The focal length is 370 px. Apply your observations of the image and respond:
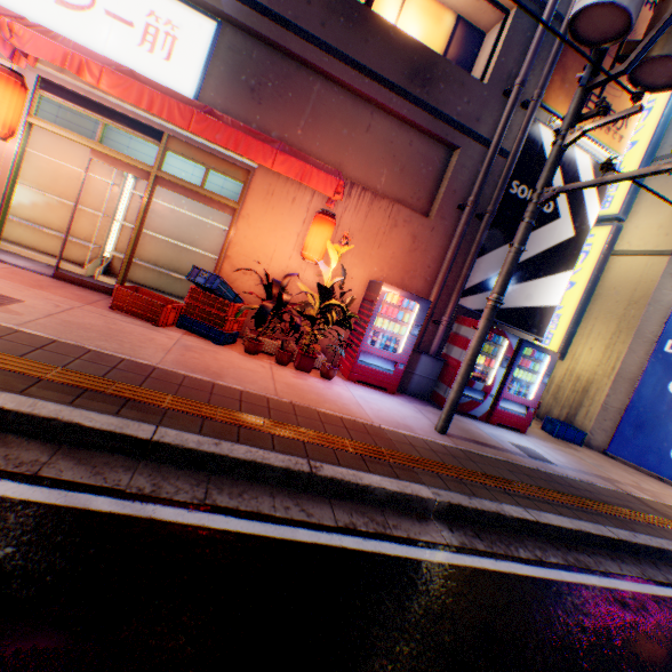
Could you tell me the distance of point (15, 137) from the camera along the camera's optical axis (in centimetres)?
613

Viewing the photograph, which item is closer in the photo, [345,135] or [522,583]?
[522,583]

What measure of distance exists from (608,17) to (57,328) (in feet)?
26.2

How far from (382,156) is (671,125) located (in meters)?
9.88

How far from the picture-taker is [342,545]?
9.49 ft

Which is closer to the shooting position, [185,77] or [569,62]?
[185,77]

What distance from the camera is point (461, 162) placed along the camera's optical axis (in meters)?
7.74

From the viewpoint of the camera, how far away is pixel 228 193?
8689 mm

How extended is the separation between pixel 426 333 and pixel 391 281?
1.50 meters

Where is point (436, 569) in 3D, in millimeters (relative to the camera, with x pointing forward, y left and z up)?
(3014, -826, -1913)

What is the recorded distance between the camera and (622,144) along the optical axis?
8297 mm

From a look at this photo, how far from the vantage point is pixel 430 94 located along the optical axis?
7.30 m

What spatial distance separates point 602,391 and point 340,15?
36.5ft

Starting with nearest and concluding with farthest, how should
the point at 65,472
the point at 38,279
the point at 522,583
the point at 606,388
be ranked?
the point at 65,472
the point at 522,583
the point at 38,279
the point at 606,388

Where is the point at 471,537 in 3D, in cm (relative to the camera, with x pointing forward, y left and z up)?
(366, -136, -202)

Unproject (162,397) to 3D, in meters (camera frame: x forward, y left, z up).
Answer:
(3.73, 1.72, -0.61)

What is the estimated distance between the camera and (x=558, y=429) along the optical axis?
31.7 ft

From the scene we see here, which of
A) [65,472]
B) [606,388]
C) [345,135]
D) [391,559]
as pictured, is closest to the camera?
[65,472]

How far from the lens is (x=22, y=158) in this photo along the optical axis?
6.30m

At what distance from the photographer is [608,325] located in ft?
34.5

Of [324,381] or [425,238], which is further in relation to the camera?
[425,238]

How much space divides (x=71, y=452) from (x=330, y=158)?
6709mm

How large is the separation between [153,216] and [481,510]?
8.54 meters
